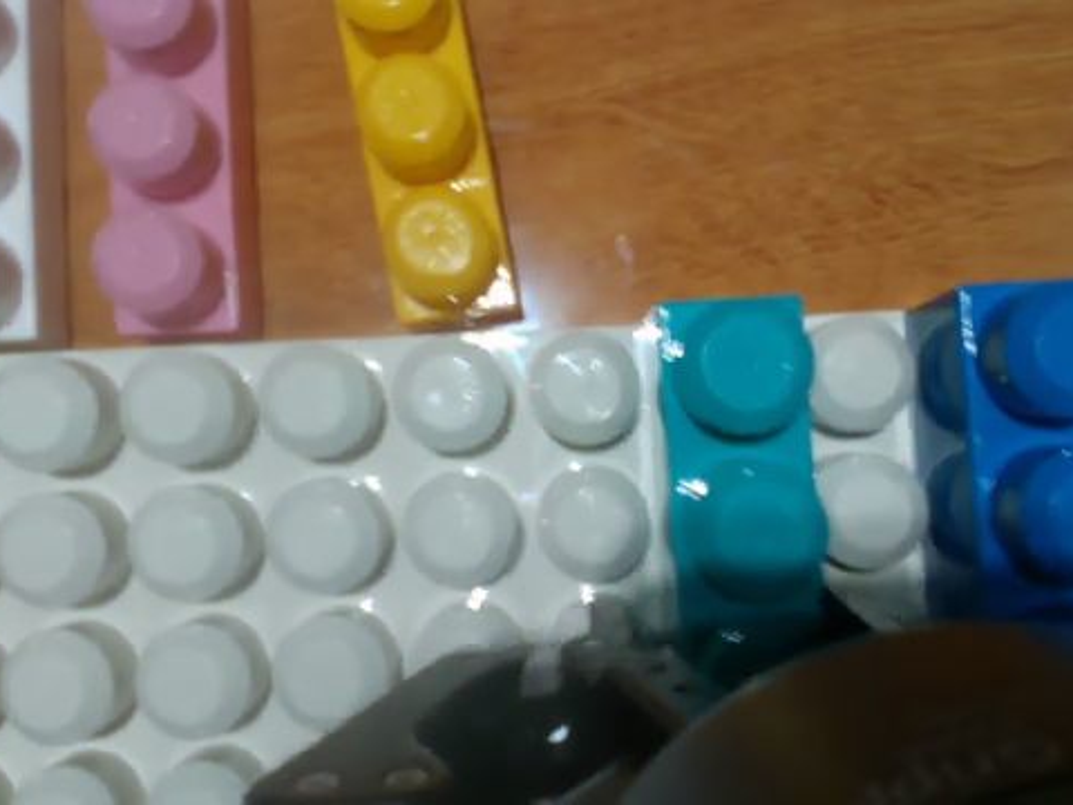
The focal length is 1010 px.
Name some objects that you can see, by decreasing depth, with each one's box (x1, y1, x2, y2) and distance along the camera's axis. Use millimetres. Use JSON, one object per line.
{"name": "yellow toy brick", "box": [335, 0, 521, 326], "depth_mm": 241}
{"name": "pink toy brick", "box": [85, 0, 262, 338], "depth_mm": 239}
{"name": "white studded baseplate", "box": [805, 311, 930, 631], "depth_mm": 233}
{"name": "blue toy brick", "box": [657, 297, 827, 682], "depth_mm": 197}

